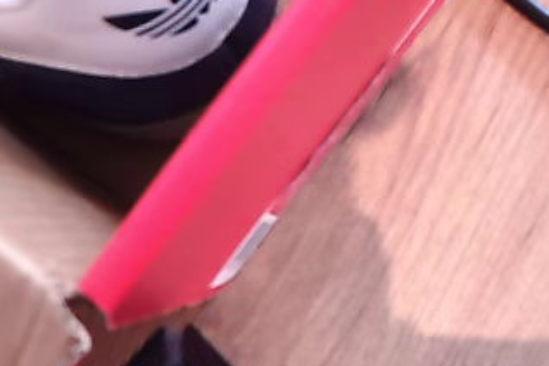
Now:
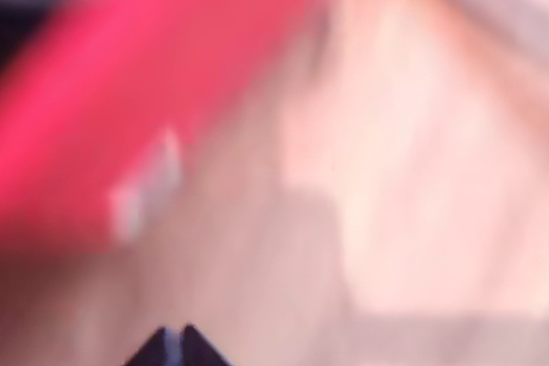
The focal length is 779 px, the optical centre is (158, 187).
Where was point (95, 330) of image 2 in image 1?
out of view
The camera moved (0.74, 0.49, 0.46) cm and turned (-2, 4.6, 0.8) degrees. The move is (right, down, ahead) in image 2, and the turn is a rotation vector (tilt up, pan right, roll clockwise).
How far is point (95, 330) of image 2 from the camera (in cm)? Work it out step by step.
Same point in image 1: out of view, so can't triangulate
Estimated depth ~ 20.2 cm
